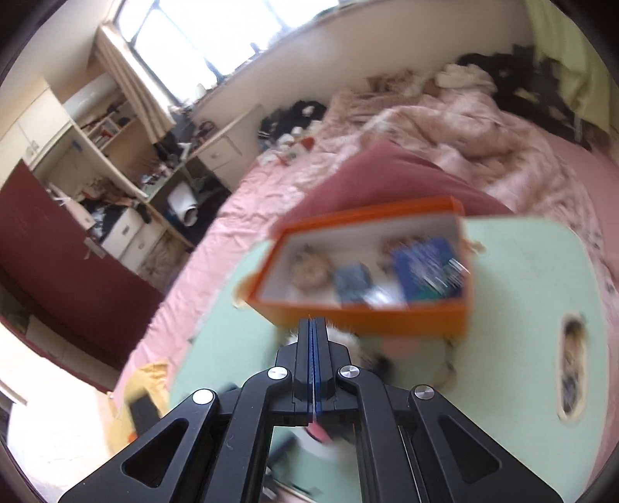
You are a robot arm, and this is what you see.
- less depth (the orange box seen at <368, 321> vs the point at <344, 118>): orange box seen at <368, 321>
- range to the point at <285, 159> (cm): 108.3
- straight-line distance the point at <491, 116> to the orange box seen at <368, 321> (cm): 61.2
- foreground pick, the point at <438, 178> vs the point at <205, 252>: point at <438, 178>
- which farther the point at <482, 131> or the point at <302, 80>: point at <302, 80>
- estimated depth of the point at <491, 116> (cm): 38.5
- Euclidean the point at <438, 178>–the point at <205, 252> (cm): 95.3
